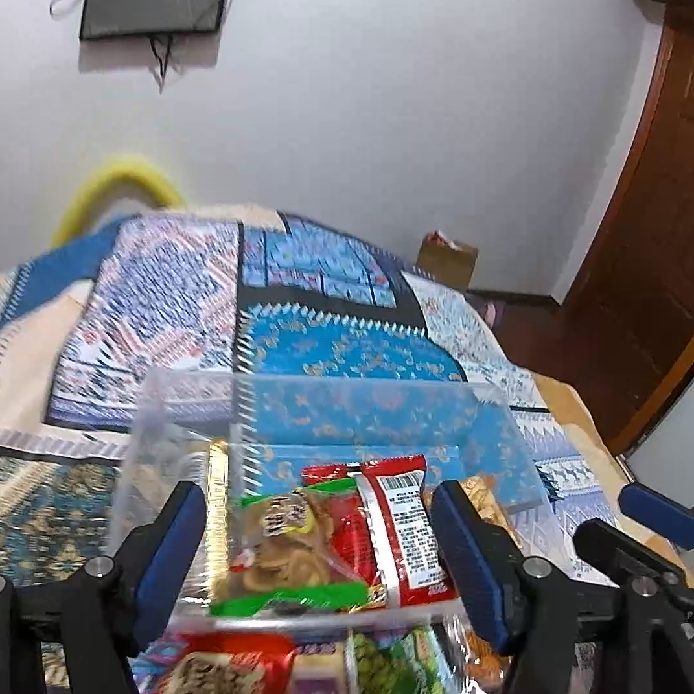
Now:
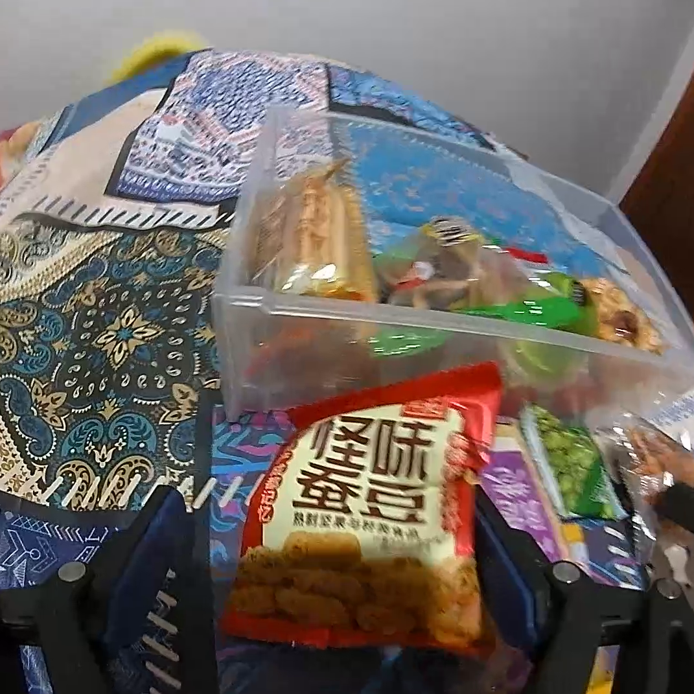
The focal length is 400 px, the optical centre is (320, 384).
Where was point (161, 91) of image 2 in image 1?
[88, 283]
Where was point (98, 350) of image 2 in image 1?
[51, 574]
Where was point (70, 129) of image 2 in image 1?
[23, 305]
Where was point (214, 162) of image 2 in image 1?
[131, 380]
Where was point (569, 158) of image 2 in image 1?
[522, 238]
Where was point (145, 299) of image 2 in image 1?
[79, 535]
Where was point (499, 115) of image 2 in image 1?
[448, 208]
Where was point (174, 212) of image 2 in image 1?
[98, 442]
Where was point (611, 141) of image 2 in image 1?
[562, 212]
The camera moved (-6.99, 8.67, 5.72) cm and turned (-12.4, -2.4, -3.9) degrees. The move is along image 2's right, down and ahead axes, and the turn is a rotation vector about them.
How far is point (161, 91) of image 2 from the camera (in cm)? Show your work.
Match in image 1: (88, 283)
Lens distortion: too large to triangulate
Depth ≈ 29.7 cm
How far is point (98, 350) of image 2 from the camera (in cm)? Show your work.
Match in image 1: (51, 574)
Lens distortion: too large to triangulate
Depth ≈ 17.4 cm
